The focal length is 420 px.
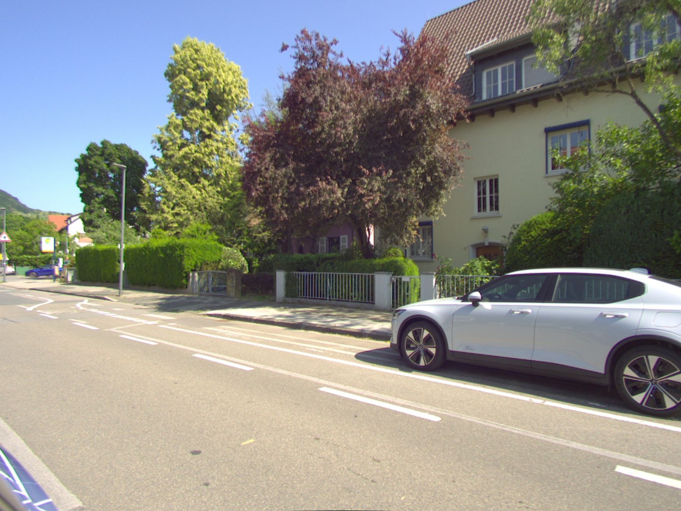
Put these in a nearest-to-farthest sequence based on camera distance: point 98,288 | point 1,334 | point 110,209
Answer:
point 1,334, point 98,288, point 110,209

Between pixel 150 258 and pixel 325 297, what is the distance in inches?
456

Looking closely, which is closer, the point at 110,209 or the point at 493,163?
the point at 493,163

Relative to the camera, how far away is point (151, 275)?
71.2 ft

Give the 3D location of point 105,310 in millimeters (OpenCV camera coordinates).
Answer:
(-8293, 1896, 15077)

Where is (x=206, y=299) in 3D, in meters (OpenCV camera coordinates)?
(-5.71, 1.84, 18.20)

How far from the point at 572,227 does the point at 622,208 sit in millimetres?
1748

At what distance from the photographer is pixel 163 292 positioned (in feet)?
71.1

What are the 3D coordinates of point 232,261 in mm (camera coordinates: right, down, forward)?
(-5608, 301, 22171)

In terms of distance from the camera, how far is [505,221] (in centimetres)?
1607

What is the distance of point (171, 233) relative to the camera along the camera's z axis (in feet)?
101

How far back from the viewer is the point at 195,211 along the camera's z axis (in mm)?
32167

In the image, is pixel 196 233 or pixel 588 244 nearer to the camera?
pixel 588 244

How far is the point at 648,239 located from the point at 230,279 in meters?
14.2

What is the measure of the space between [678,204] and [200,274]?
17263mm

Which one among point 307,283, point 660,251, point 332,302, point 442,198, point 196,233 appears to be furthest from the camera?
point 196,233

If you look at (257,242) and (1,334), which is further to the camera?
(257,242)

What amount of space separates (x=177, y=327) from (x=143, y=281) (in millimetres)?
13503

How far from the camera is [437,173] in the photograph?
13.6m

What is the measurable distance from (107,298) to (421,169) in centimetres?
1492

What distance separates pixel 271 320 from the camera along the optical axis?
11.6m

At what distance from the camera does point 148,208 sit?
33219 millimetres

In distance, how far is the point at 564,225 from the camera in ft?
35.8
